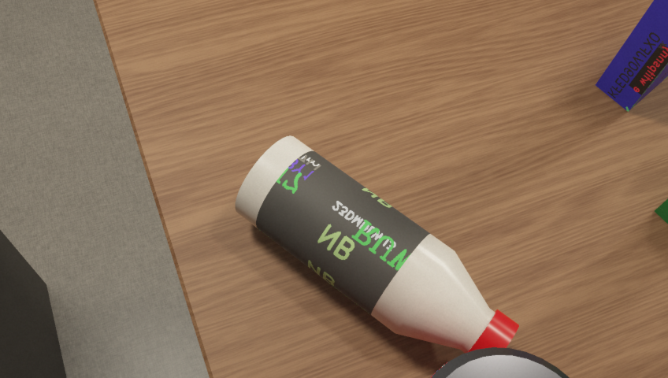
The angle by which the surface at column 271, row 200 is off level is 43 degrees.
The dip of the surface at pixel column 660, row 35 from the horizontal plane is 90 degrees.
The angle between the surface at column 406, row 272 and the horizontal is 17 degrees.
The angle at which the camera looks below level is 62 degrees.
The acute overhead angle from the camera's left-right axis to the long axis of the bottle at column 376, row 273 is 38 degrees.
